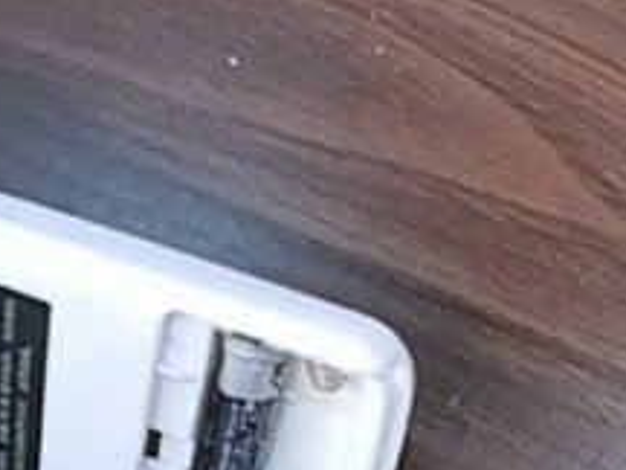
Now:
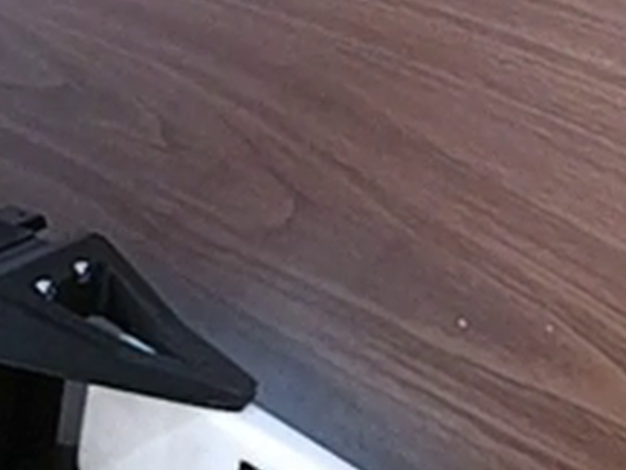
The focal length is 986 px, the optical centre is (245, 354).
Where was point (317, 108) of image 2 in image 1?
out of view
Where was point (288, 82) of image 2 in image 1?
out of view
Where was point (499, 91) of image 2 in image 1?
out of view
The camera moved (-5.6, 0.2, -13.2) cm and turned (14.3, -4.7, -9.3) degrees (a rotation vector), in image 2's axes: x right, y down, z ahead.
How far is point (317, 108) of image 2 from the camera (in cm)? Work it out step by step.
In image 1: out of view, so can't triangulate
Depth by eye ≈ 43.5 cm
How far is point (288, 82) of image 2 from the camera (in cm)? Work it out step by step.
In image 1: out of view, so can't triangulate
Depth by eye ≈ 45.4 cm
